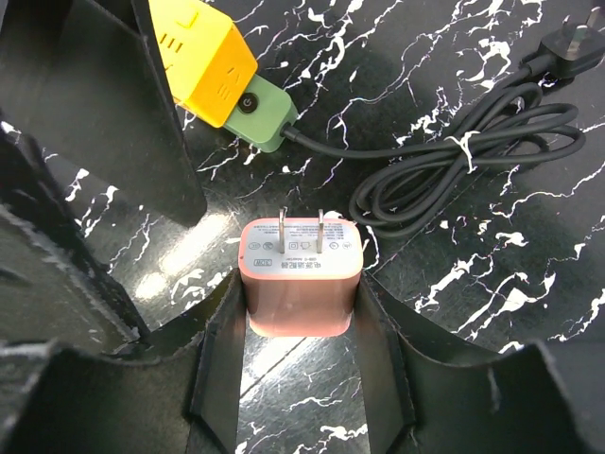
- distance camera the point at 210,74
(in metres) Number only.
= 0.233
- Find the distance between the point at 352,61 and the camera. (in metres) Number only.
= 0.307
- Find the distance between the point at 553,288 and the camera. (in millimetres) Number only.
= 285
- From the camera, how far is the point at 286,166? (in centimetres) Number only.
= 31.1
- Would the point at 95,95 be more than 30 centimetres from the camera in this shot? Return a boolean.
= false
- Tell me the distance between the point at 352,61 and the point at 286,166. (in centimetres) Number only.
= 10.3
